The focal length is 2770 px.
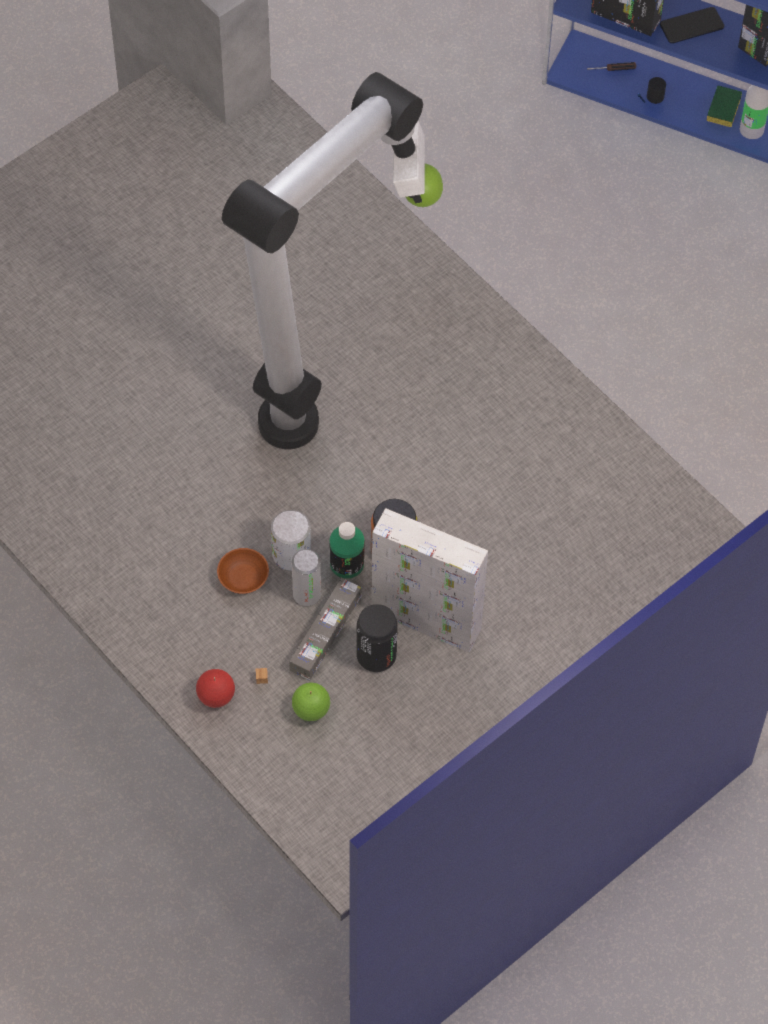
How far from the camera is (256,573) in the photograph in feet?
17.19

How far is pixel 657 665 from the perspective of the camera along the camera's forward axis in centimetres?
496.8

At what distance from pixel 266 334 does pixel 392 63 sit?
2.06m

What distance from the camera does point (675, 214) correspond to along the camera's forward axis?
6.71m

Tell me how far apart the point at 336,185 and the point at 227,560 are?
0.91 metres

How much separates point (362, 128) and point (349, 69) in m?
2.02

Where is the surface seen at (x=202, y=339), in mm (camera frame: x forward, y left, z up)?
(5505, 360, 342)

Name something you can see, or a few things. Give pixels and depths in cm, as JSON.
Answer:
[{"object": "can", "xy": [306, 577], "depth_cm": 510.7}]

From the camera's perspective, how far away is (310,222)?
564.9 centimetres

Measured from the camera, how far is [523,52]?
6.95 meters

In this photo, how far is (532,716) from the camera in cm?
466.8

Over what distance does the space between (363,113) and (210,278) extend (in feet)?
2.38

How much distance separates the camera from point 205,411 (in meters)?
5.42

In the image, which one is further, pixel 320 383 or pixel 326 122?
pixel 326 122

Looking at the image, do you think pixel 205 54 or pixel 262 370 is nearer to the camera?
pixel 262 370

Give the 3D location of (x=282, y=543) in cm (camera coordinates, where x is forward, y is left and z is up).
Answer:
(515.7, 18.9, -5.9)

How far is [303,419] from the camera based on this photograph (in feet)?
17.59

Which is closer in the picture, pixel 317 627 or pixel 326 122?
pixel 317 627
